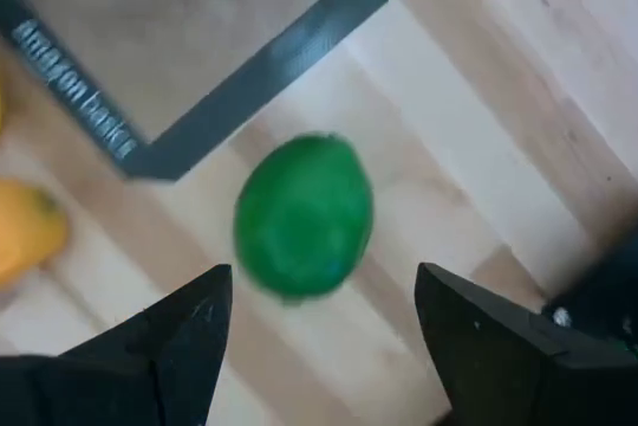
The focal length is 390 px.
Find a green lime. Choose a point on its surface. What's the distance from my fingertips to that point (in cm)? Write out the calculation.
Where the fingertips would meet: at (325, 281), depth ~ 10.9 cm
Green lime: at (304, 215), depth ~ 17.8 cm
Ahead = object depth - fingertip depth = 17.8 - 10.9 = 6.9 cm
Right of the fingertips ~ -0.3 cm
Down from the fingertips ~ -1.9 cm
Straight-line distance = sqrt(ahead**2 + right**2 + down**2) = sqrt(6.9**2 + (-0.3)**2 + (-1.9)**2) = 7.2 cm
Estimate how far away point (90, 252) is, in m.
0.229
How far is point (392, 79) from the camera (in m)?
0.230
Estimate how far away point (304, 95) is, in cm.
22.9
